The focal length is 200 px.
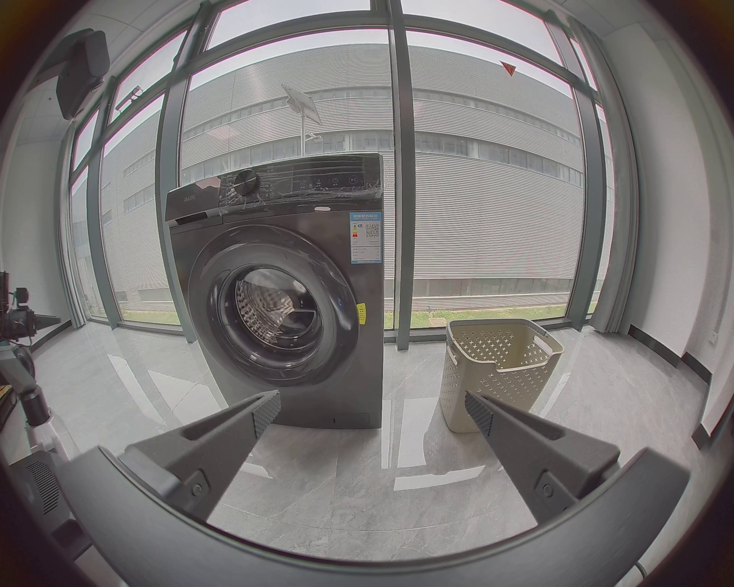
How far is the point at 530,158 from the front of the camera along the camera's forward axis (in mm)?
826

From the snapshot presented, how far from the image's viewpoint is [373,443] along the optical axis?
579mm

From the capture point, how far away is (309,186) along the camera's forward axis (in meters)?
0.36

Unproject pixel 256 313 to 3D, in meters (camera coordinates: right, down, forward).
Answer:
(-0.309, 0.056, 0.510)

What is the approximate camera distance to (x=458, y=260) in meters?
1.05

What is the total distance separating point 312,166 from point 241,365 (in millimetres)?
581

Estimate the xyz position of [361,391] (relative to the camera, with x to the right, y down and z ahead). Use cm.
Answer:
(-1.8, 28.9, 55.3)

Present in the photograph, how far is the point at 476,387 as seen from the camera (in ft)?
1.63

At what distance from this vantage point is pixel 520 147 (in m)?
0.81

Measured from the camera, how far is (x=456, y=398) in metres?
0.56

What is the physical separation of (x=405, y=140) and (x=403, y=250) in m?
0.52

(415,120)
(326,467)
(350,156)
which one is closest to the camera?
(350,156)

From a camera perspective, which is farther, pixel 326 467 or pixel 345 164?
pixel 326 467

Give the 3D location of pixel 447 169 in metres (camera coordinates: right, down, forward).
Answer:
(0.408, -0.639, 0.879)

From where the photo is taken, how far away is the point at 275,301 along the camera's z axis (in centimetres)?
49.9

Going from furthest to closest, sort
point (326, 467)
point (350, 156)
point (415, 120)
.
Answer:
point (415, 120), point (326, 467), point (350, 156)

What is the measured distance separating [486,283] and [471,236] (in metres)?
0.32

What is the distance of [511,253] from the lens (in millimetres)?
1035

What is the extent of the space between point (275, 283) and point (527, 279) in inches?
56.53

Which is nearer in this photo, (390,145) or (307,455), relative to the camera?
(307,455)

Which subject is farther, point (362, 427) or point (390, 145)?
point (390, 145)

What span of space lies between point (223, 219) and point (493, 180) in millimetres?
1229

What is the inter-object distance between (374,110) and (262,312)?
1.10 metres
